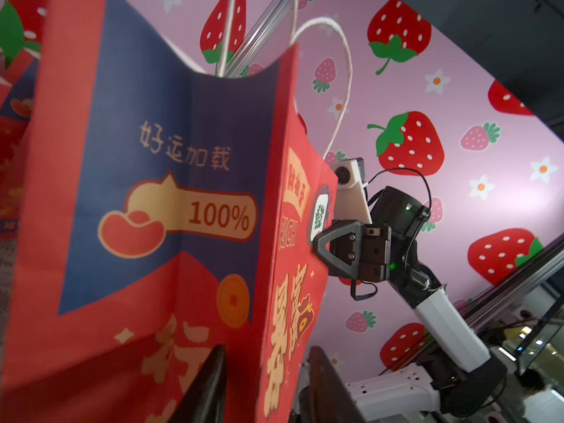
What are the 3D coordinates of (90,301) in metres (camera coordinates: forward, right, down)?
(0.067, -0.056, 0.025)

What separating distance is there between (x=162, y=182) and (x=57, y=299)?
0.044 m

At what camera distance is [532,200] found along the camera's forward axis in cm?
62.6

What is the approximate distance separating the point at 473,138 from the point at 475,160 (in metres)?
0.055

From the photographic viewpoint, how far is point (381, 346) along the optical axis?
71.3 centimetres

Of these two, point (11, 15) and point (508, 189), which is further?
point (508, 189)

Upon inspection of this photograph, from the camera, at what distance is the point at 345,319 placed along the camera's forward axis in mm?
725

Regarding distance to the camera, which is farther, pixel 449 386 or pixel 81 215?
pixel 449 386

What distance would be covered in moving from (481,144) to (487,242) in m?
0.244

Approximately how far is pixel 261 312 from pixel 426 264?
733 millimetres

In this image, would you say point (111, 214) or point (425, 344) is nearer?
point (111, 214)

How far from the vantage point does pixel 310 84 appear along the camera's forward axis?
72.9 cm

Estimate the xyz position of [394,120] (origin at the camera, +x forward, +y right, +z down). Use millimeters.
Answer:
(684, 314, -239)

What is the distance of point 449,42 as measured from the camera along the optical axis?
0.647 m

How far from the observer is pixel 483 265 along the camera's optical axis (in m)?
0.654

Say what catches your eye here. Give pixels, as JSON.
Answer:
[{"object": "paper bag", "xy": [164, 219]}]

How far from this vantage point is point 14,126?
32.5cm

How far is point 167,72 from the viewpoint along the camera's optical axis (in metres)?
0.079
